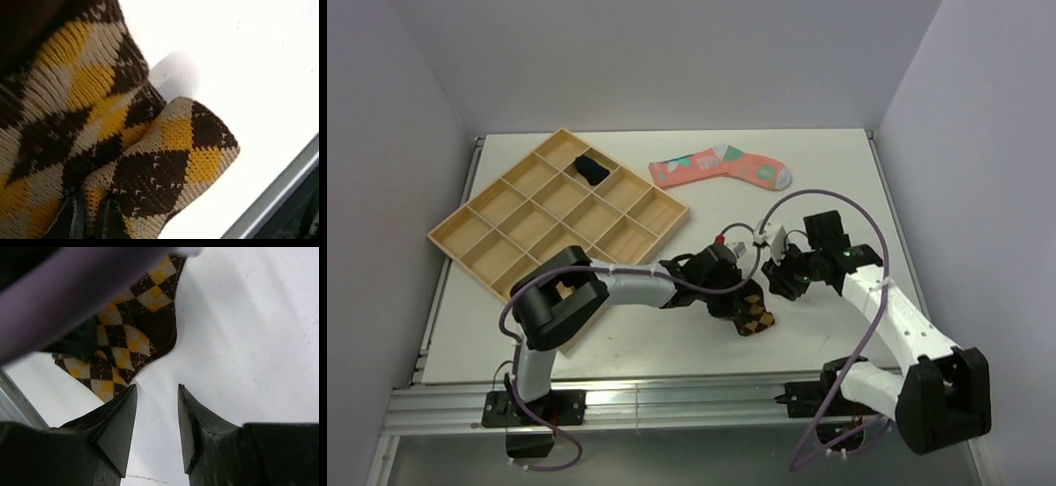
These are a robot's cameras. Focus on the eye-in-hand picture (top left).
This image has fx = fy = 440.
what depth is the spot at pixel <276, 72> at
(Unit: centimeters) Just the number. 23.8
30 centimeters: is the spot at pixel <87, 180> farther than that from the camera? no
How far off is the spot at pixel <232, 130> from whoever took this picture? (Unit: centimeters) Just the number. 22.6
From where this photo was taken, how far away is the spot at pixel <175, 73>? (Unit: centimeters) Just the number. 17.9
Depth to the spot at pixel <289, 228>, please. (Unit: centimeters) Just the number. 29.6
